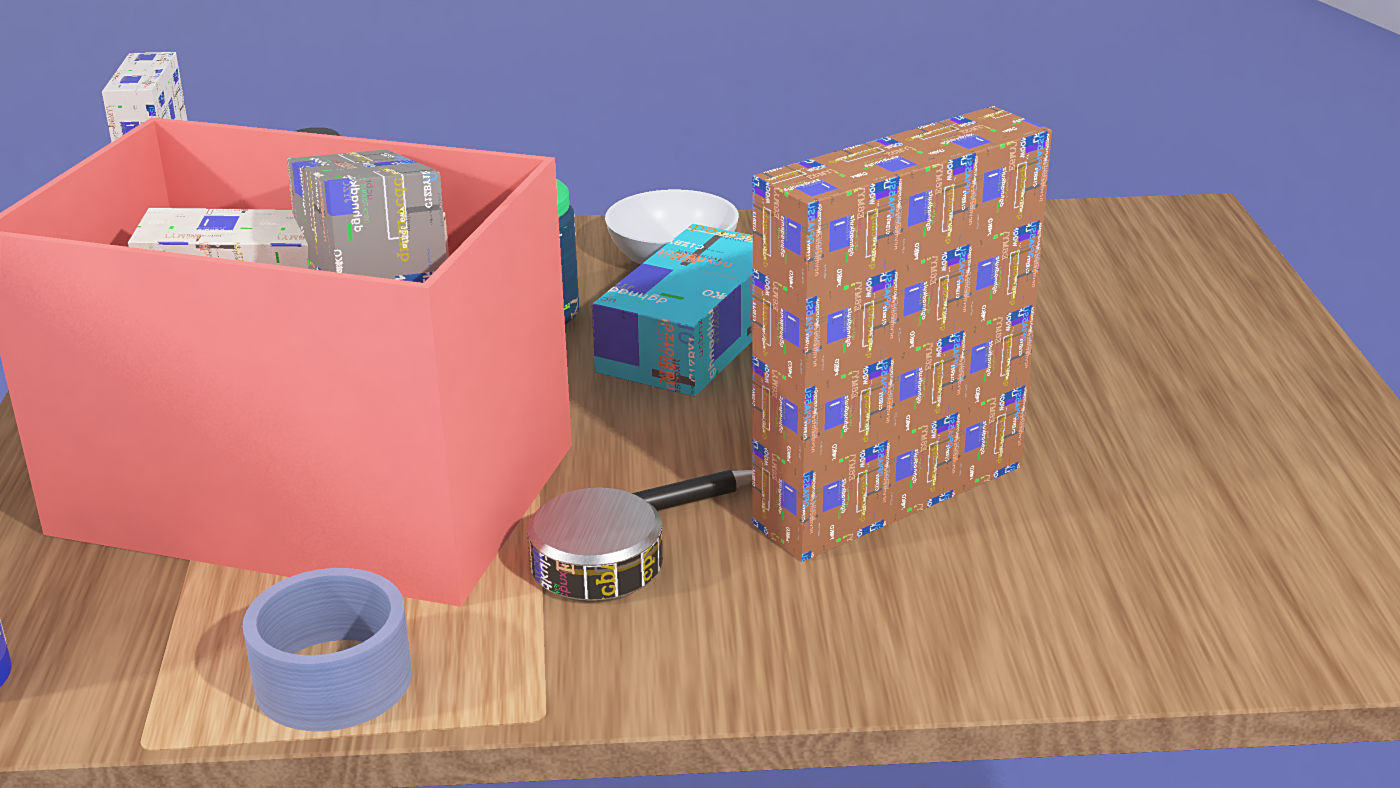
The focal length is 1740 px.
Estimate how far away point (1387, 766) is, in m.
2.24
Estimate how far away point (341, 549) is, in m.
1.09
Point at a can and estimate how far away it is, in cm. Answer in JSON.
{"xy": [595, 544], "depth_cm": 107.9}
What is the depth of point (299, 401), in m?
1.04
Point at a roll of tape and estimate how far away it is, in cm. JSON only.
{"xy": [332, 677], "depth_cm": 96.6}
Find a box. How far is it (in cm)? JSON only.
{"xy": [369, 214], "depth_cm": 103.9}
